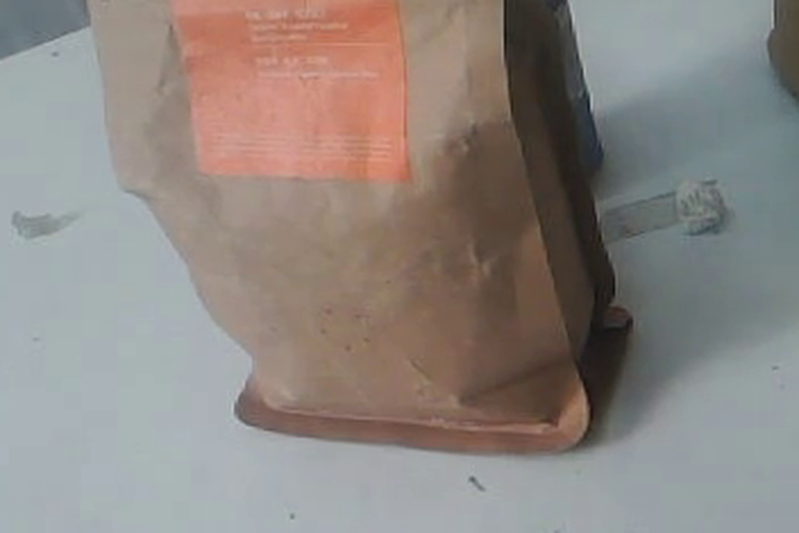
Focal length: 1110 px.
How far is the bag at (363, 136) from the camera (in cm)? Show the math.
True size ≈ 10.5 cm
Edge pixels: (143, 197), (561, 82)
Size in pixels = √((561 − 143)² + (197 − 82)²) = 434 px
Distance from the camera = focal length × true size ÷ size in pixels = 1110 × 10.5 ÷ 434 = 26.9 cm
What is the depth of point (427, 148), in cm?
24.8
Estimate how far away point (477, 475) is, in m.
0.325
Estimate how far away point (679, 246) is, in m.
0.396
